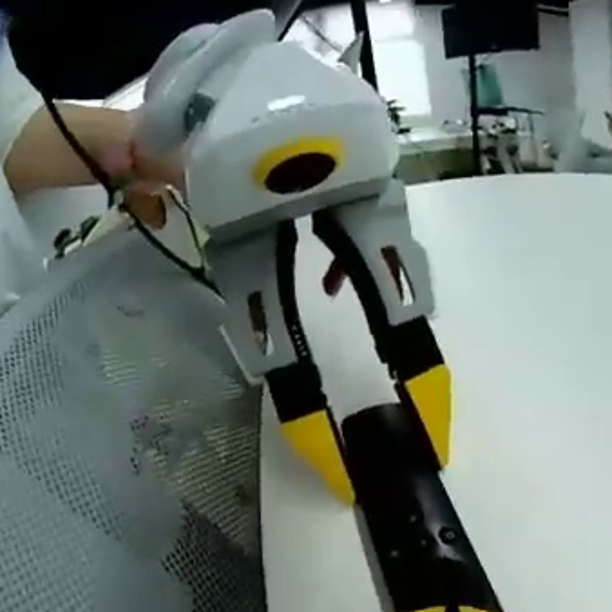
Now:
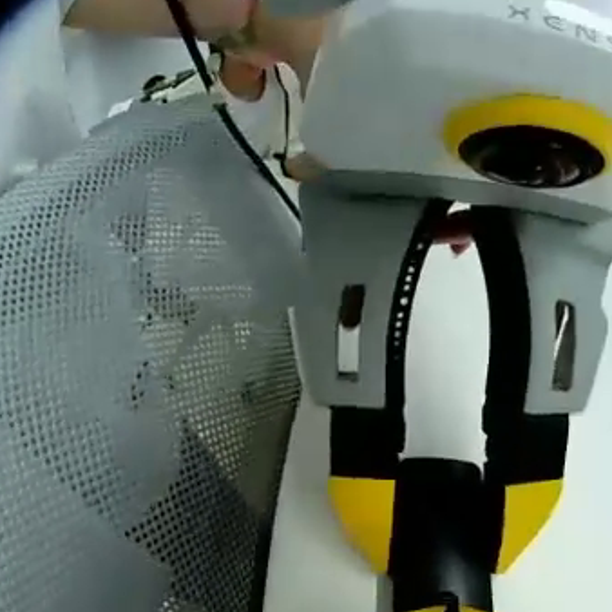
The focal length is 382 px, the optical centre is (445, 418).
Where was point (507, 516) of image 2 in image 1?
[421, 412]
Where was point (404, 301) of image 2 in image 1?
[287, 290]
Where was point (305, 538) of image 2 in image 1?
[285, 503]
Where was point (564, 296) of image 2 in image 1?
[384, 244]
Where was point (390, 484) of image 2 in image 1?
[323, 414]
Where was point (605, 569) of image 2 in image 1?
[540, 448]
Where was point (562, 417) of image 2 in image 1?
[420, 320]
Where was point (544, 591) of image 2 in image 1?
[488, 479]
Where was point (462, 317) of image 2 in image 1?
hidden
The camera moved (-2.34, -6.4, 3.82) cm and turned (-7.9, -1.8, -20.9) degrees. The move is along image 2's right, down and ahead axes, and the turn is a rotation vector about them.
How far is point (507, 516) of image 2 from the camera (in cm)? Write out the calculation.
Match in image 1: (421, 412)
Lens distortion: small
Corrected for the turn = (421, 412) rotated by (7.9, 1.8, 20.9) degrees = (446, 354)
Parallax in y = 354 − 516 = -162 px
Pixels from centre = 354 − 418 = -64 px
Depth = (focal length × move down − pixels from centre × move ahead) / parallax = (382 × (-6.4) − (-64) × 3.82) / (-162) = (-2444.8 − (-244.48)) / (-162) = -2200.32 / (-162) = 13.6 cm
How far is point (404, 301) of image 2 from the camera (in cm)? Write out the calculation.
Match in image 1: (287, 290)
Lens distortion: too large to triangulate
Depth by eye ≈ 11.3 cm
